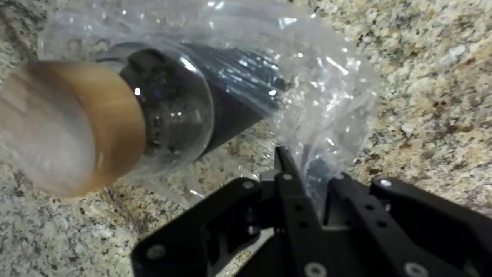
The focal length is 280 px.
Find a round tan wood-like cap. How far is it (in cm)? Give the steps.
Location: (72, 123)
Edges: (72, 62), (72, 196)
Size in pixels = 196 - 62 = 134 px
Actual size ≈ 4.7 cm
Depth = focal length × actual size / size in pixels = 280 × 4.7 / 134 = 9.8 cm
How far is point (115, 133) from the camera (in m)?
0.097
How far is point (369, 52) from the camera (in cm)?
25.8
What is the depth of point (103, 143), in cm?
9.4
